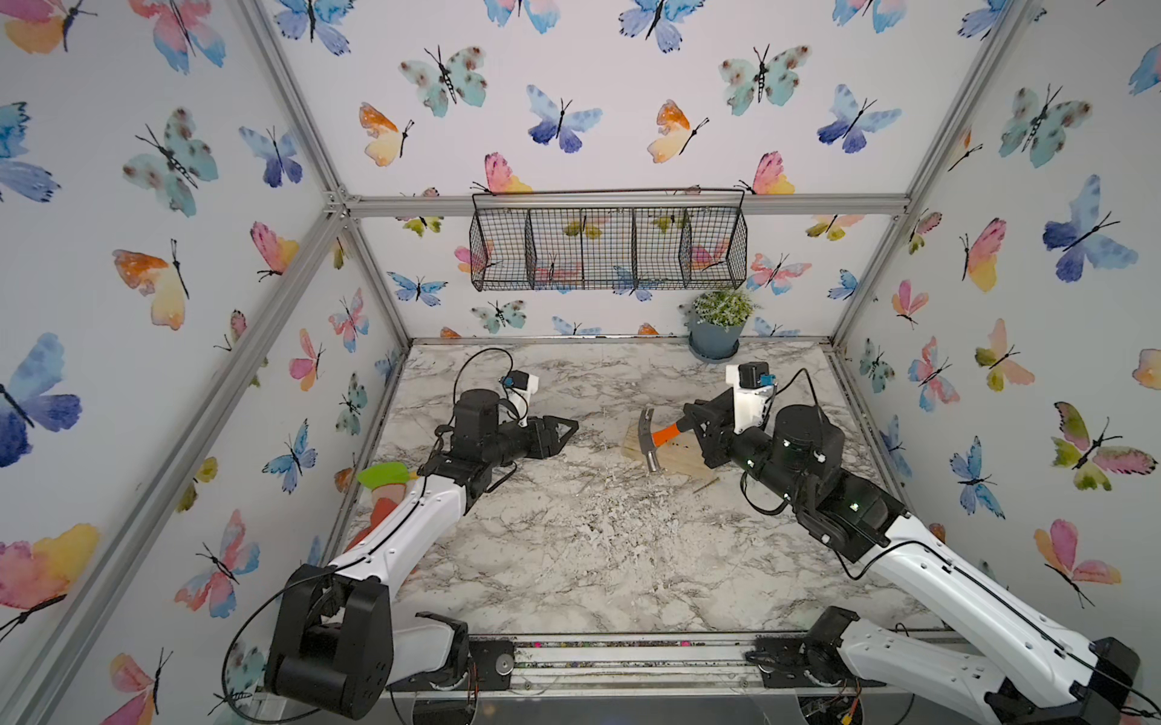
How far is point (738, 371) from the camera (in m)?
0.586
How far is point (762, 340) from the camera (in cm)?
125.2
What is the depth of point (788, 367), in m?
1.180
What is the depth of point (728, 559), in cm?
87.0
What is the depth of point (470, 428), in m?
0.644
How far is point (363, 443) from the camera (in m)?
1.085
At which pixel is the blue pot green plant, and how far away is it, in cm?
(715, 319), 109.9 cm
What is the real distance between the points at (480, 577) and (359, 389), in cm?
54.4
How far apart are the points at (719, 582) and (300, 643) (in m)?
0.669
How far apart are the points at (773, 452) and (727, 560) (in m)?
0.423
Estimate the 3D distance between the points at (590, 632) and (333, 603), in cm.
47.3
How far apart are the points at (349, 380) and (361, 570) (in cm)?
70.1
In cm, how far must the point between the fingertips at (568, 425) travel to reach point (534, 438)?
10.6
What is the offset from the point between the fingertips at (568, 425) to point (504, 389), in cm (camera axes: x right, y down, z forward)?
-9.7, -6.5, -9.3
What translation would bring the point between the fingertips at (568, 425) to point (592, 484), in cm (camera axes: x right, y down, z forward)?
4.2, 14.0, 14.1
